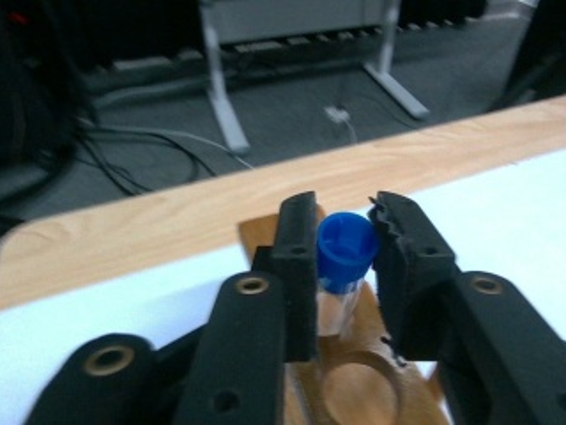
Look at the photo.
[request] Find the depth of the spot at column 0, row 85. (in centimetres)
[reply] 106.9 centimeters
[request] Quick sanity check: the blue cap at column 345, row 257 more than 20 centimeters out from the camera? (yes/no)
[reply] no
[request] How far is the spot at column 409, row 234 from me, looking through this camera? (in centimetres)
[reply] 8.0 centimeters
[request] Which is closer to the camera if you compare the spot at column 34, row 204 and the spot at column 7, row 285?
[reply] the spot at column 7, row 285
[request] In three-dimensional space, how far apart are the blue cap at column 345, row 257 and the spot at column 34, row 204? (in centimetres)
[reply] 138.2 centimeters
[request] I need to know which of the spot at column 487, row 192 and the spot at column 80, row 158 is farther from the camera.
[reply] the spot at column 80, row 158
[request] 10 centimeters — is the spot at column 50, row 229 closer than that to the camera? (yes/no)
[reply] no
